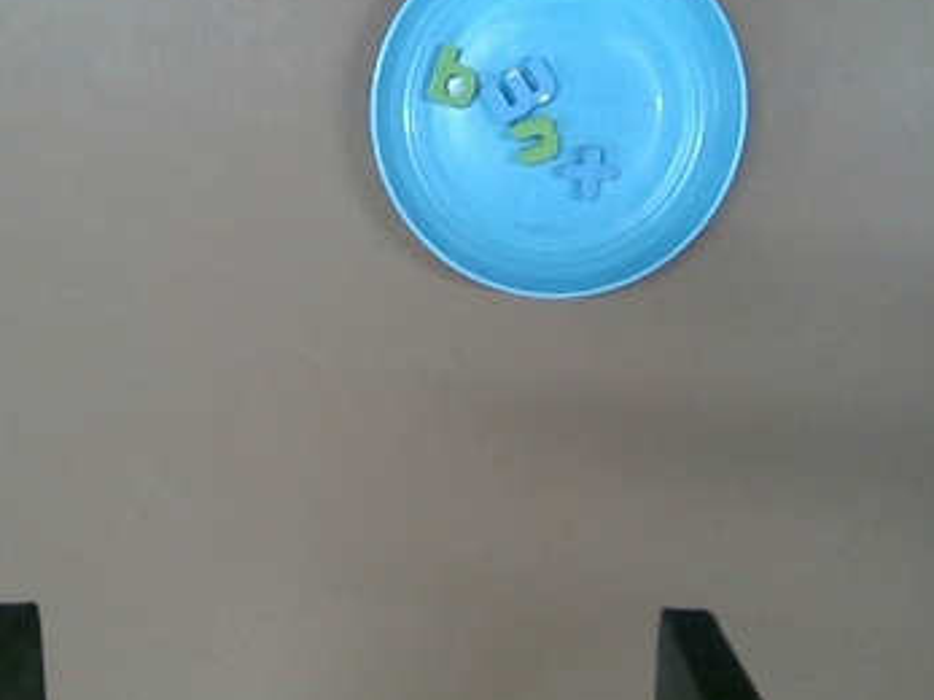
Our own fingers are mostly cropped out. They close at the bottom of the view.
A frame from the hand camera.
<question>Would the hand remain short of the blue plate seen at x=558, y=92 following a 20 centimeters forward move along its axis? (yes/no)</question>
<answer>yes</answer>
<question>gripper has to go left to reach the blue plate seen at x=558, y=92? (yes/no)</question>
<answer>no</answer>
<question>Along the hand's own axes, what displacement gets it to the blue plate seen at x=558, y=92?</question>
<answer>right 8.8 centimeters, up 12.4 centimeters, forward 41.9 centimeters</answer>
